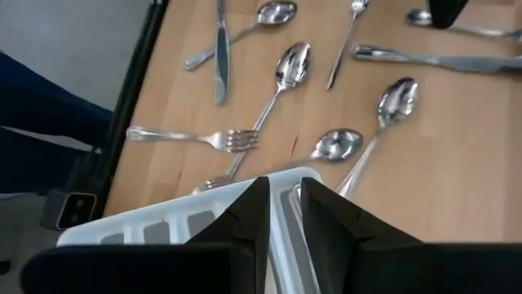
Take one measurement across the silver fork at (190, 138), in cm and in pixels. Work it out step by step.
Physical size ~ 18.3 cm
Opposite edges: (127, 137), (257, 141)
Apparent size = sqrt((257 - 127)**2 + (141 - 137)**2) = 130 px
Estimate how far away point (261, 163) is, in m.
0.336
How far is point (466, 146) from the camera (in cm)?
30.8
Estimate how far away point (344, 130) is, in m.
0.325
